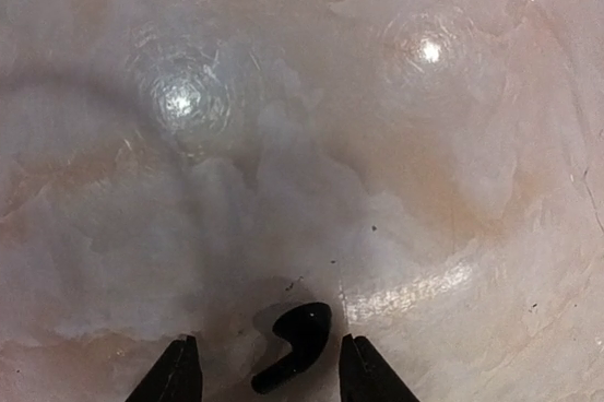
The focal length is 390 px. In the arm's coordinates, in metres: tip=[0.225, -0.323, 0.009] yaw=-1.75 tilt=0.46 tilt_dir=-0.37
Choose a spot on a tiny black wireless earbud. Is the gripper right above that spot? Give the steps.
Tiny black wireless earbud: pixel (303, 327)
Going straight down, the gripper lands at: (267, 349)
Offset right in the image: about 0.010 m
Offset up in the image: about 0.006 m
Image right, in the arm's axes = (cos(yaw), sin(yaw)) = (cos(-1.75), sin(-1.75)) = (-0.178, -0.984)
Image up, in the arm's axes = (-sin(yaw), cos(yaw)) = (0.984, -0.178)
Move = offset right * image right + offset up * image up = 0.010 * (-0.178, -0.984) + 0.006 * (0.984, -0.178) = (0.004, -0.011) m
New position = tip + move = (0.225, -0.323) + (0.004, -0.011) = (0.229, -0.334) m
Length of the move = sqrt(0.004^2 + (-0.011)^2) = 0.012 m
Lined up (within 0.02 m)? 0.012 < 0.02, so yes
